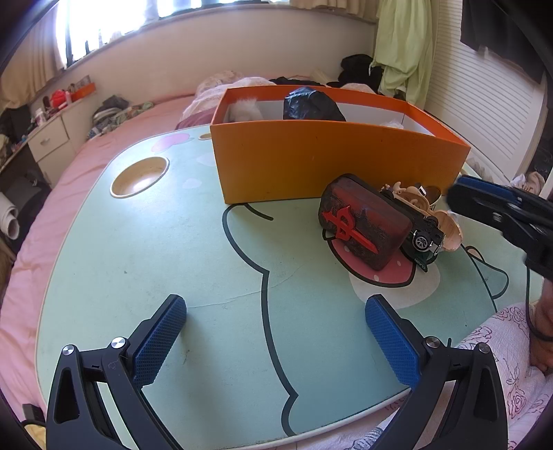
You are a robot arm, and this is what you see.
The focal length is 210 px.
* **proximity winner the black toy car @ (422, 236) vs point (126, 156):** the black toy car @ (422, 236)
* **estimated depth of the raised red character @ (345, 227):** 0.136 meters
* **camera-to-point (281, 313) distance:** 0.123 meters
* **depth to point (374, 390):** 0.088 meters
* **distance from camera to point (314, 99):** 0.148 meters
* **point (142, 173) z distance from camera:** 0.230 meters
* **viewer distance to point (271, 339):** 0.113 meters
